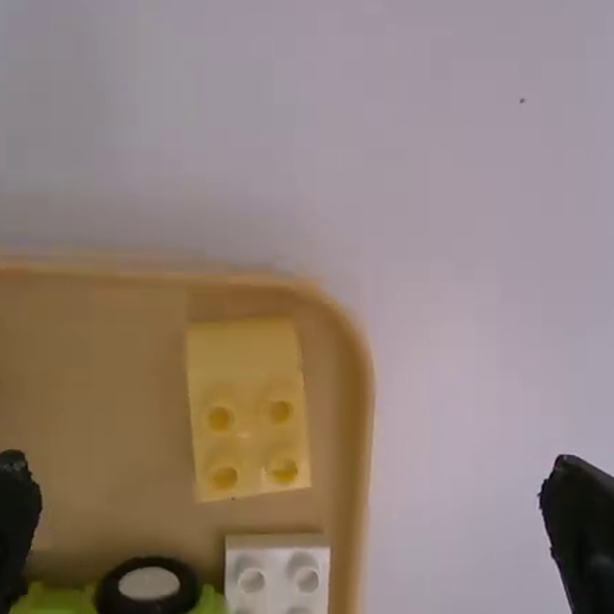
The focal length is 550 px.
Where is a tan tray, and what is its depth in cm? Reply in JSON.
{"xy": [353, 394], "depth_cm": 17.2}
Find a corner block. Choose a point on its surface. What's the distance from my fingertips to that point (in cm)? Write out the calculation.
Where the fingertips would meet: at (288, 484), depth ~ 9.5 cm
Corner block: at (249, 415), depth ~ 15.3 cm
Ahead = object depth - fingertip depth = 15.3 - 9.5 = 5.8 cm
Right of the fingertips ~ -1.1 cm
Down from the fingertips ~ 0.1 cm
Total distance = sqrt(ahead**2 + right**2 + down**2) = sqrt(5.8**2 + (-1.1)**2 + 0.1**2) = 5.9 cm
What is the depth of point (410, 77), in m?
0.176
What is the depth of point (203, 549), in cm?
16.9
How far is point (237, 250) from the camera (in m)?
0.172
